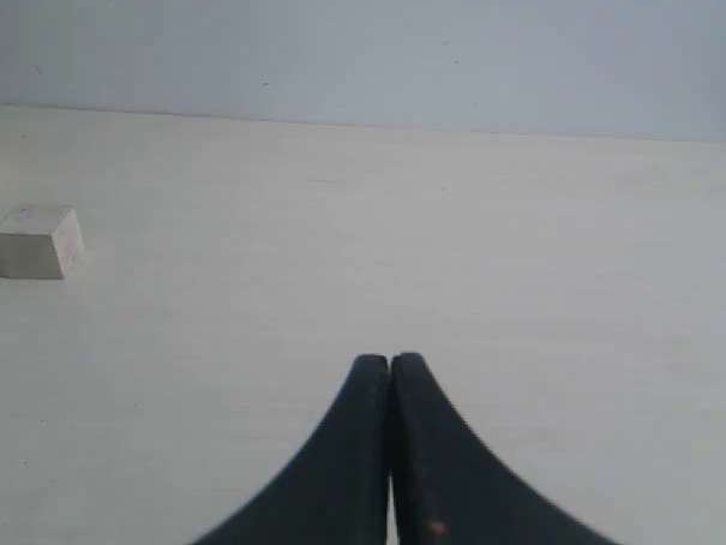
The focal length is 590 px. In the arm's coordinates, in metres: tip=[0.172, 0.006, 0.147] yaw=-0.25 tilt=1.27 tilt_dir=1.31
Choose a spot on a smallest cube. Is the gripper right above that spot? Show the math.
Smallest cube: at (41, 241)
Spot straight below the gripper: below the image
Offset right in the image ≈ -0.219 m
Offset up in the image ≈ 0.241 m
Image right, in the arm's axes = (cos(yaw), sin(yaw)) = (cos(-0.25), sin(-0.25)) = (0.969, -0.247)
Image up, in the arm's axes = (-sin(yaw), cos(yaw)) = (0.247, 0.969)
Move = offset right × image right + offset up × image up = -0.219 × (0.969, -0.247) + 0.241 × (0.247, 0.969) = (-0.153, 0.288) m
New position = tip + move = (0.172, 0.006) + (-0.153, 0.288) = (0.019, 0.294) m
Distance to move = √((-0.153)² + 0.288²) = 0.326 m
Lined up (within 0.02 m)? 0.326 ≥ 0.02, so no
